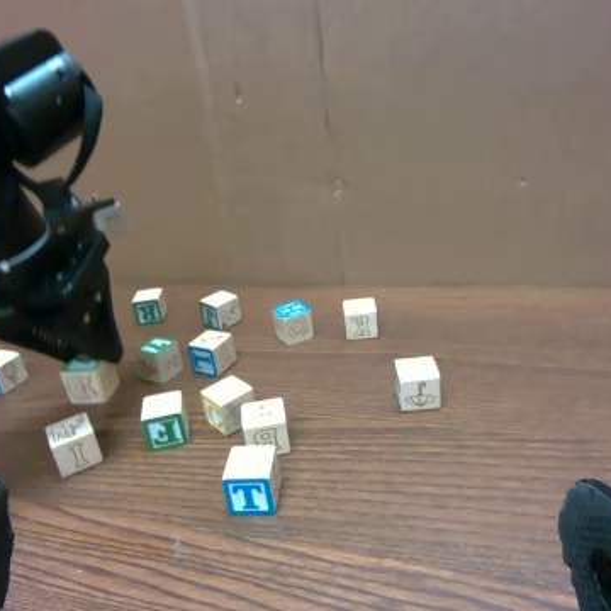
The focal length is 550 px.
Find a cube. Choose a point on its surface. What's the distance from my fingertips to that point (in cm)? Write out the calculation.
Where the fingertips would meet: at (297, 505), depth ~ 9.5 cm
Cube: at (248, 477), depth ~ 33.1 cm
Ahead = object depth - fingertip depth = 33.1 - 9.5 = 23.6 cm
Right of the fingertips ~ -3.0 cm
Down from the fingertips ~ 7.0 cm
Distance = sqrt(ahead**2 + right**2 + down**2) = sqrt(23.6**2 + (-3.0)**2 + 7.0**2) = 24.8 cm
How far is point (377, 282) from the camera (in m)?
0.636
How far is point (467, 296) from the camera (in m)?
0.579
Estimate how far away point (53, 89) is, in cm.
33.0
